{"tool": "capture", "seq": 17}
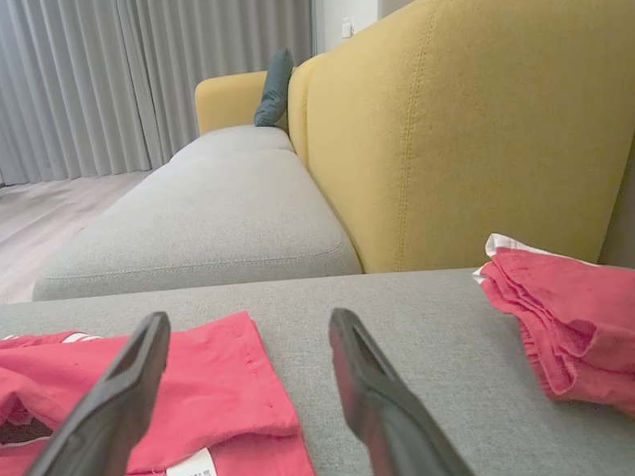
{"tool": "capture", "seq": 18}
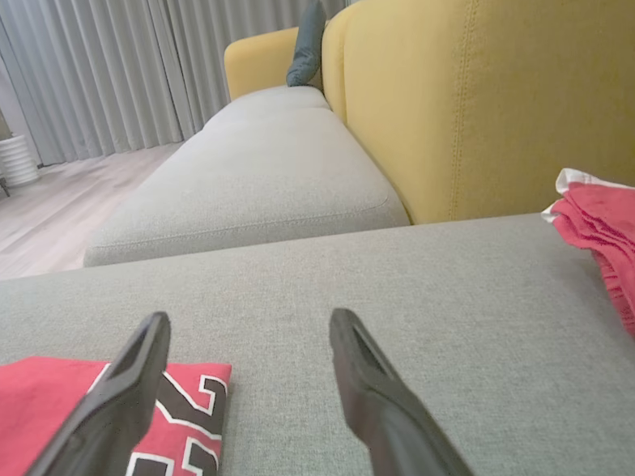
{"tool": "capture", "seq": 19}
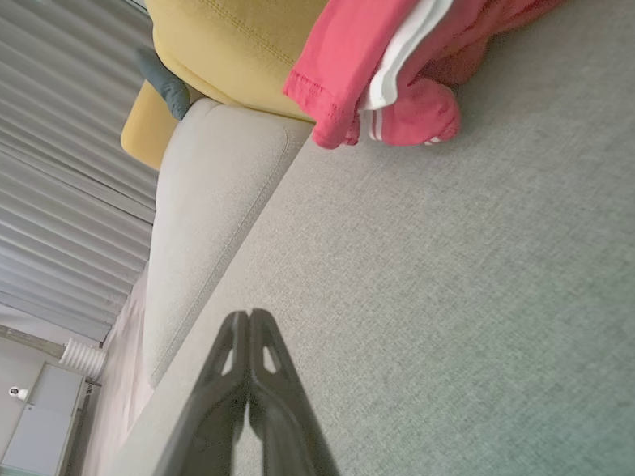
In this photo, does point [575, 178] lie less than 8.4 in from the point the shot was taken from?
Yes.

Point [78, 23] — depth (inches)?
Maybe 123.3 in.

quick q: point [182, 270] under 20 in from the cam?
No.

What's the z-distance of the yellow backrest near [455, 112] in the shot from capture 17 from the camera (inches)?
20.8 in or so.

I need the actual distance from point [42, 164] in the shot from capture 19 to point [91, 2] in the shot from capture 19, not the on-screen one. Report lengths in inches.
Best guess: 54.8 in.

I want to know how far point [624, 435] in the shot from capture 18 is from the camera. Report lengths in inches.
Close to 7.8 in.

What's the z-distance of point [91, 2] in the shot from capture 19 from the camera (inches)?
122.9 in, roughly.

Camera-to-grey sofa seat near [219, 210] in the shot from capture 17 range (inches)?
Around 29.9 in.

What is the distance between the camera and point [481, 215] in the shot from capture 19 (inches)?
About 7.5 in from the camera.

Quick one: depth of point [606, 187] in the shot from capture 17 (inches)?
Maybe 22.9 in.

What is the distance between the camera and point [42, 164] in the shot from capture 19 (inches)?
The camera is 130.2 in from point [42, 164] in the shot from capture 19.

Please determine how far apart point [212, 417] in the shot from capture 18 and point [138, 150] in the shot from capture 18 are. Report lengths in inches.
Estimated: 158.9 in.

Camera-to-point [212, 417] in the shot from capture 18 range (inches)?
About 7.7 in from the camera.

